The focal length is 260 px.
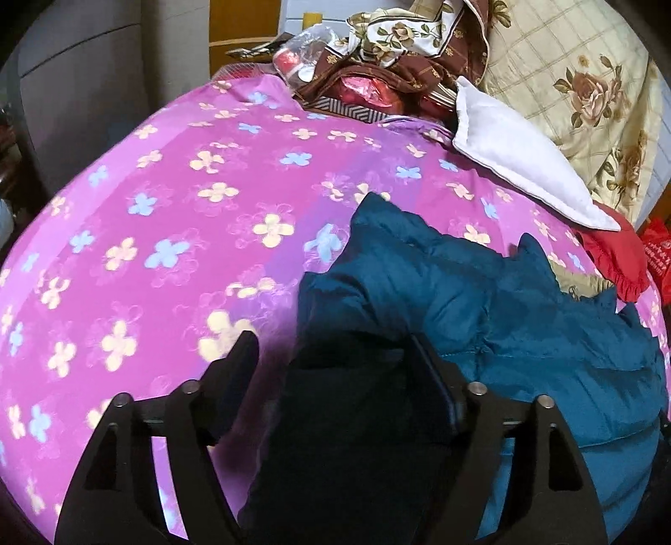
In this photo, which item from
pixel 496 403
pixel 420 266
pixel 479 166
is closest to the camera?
pixel 496 403

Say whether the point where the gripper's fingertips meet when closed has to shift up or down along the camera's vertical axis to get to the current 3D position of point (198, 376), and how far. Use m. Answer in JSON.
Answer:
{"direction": "down", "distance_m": 0.032}

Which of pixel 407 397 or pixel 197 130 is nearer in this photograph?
pixel 407 397

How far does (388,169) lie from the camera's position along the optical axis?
1.045 ft

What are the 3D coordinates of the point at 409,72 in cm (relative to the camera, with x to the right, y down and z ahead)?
(18.2, -47.5, 45.1)

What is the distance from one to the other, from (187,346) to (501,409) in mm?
181

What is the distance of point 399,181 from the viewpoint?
11.99 inches

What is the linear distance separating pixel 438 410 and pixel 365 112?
596 millimetres

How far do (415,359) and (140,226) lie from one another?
273mm

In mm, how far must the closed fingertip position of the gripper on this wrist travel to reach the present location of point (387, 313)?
33

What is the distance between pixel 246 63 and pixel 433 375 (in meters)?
0.78

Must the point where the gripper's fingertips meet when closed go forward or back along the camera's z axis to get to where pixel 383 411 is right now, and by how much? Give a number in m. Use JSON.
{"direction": "back", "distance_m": 0.031}

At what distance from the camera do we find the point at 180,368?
0.14 meters

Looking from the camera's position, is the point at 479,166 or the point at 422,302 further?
the point at 479,166

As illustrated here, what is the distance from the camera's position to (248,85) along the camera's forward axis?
44.5 cm

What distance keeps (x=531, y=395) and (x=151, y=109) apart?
161.0cm

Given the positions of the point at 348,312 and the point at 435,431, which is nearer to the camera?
the point at 435,431

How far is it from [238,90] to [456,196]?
501 mm

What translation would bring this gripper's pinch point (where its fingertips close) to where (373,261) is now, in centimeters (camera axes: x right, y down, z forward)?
(2.4, -4.2, 1.8)

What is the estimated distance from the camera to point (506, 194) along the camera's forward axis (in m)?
0.35

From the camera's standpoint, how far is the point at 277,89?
461 mm

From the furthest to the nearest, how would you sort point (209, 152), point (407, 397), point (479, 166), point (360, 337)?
point (479, 166) → point (209, 152) → point (360, 337) → point (407, 397)

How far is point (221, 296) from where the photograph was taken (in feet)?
0.60

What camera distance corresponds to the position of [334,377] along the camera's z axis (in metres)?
0.11

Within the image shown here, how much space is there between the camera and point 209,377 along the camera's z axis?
7.6 cm

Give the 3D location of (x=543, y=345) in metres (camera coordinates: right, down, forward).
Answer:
(0.152, 0.051, 0.134)

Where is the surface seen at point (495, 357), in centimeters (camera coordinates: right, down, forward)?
(10.8, 5.5, 14.0)
